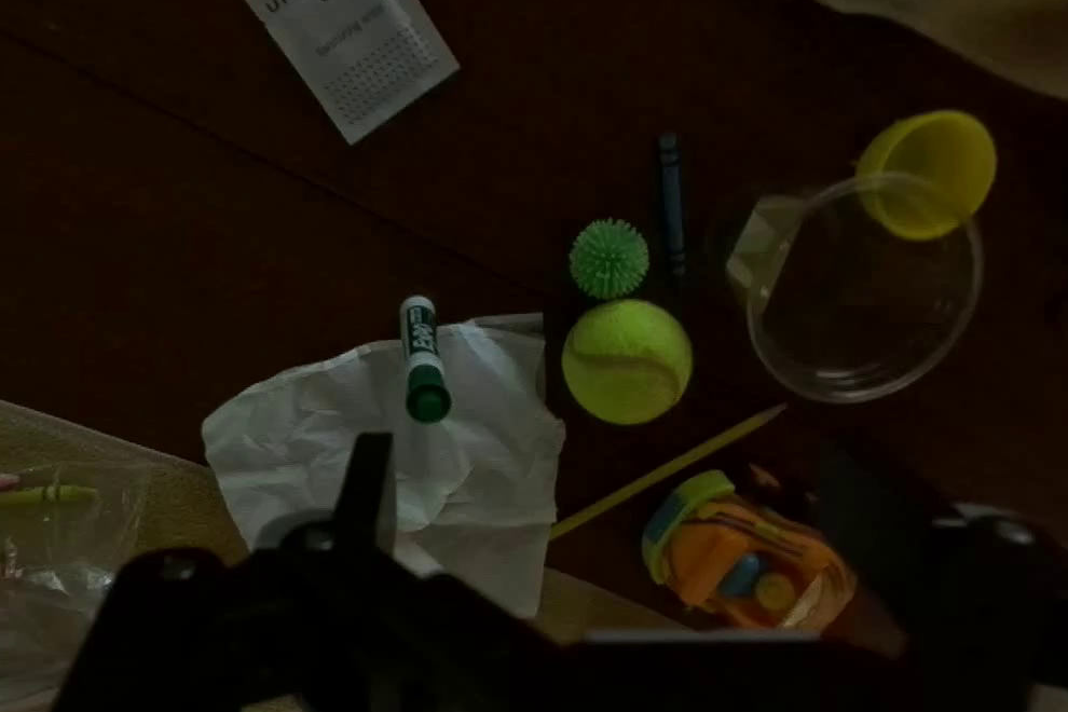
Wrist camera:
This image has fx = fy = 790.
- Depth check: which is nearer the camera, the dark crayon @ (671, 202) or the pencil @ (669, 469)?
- The dark crayon.
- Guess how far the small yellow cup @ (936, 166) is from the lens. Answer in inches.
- About 15.6 inches.
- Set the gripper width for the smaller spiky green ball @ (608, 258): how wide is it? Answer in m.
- About 0.040 meters.
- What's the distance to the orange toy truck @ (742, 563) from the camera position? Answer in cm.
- About 43.2 centimeters.
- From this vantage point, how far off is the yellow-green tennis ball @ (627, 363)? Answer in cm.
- About 37.7 centimeters.
